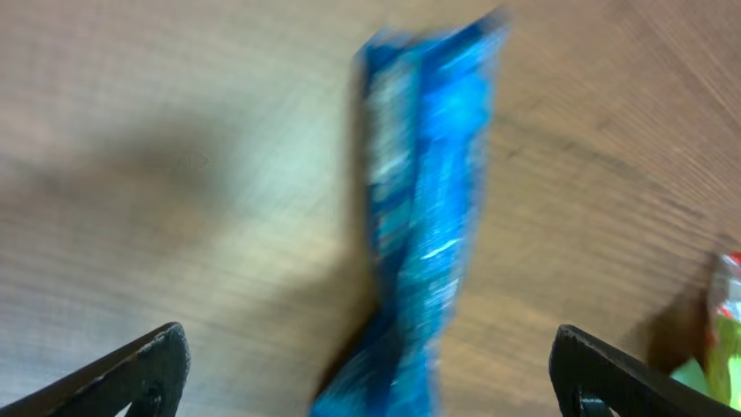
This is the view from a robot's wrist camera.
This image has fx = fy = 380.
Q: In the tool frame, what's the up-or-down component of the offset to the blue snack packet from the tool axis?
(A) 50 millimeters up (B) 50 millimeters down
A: (A) 50 millimeters up
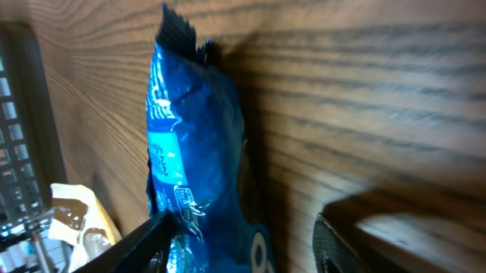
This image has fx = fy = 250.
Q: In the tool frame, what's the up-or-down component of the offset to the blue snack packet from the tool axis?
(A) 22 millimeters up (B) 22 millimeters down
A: (A) 22 millimeters up
